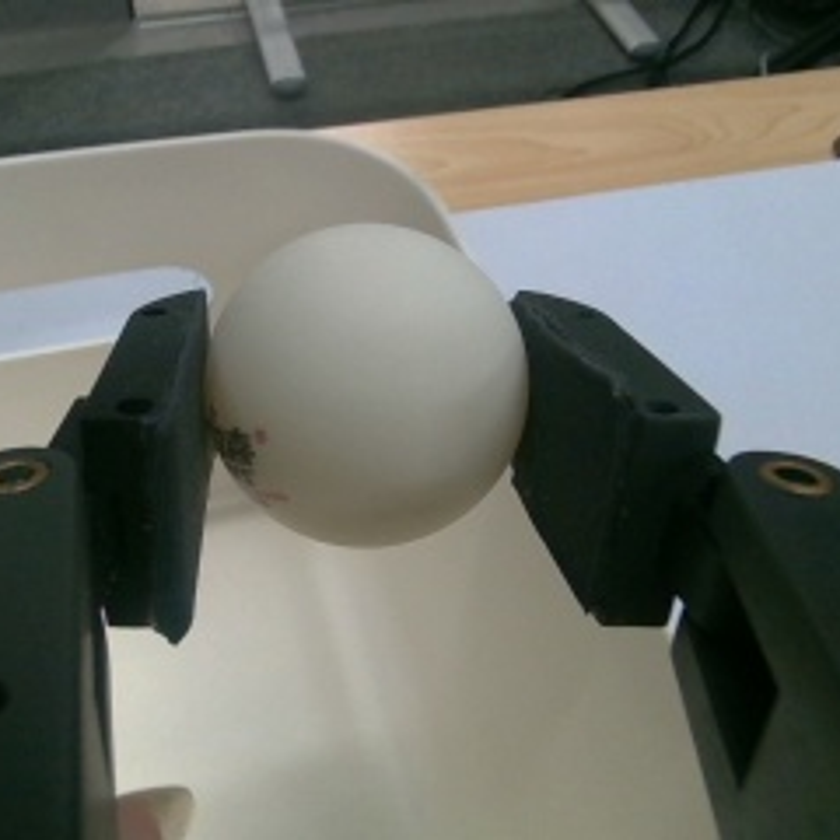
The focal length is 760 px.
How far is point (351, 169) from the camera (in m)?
0.172
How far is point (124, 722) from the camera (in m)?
0.237
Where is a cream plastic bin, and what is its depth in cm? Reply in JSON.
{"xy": [390, 694], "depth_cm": 24.3}
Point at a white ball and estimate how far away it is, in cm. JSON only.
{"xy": [365, 348], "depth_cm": 9.8}
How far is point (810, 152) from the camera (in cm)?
45.2
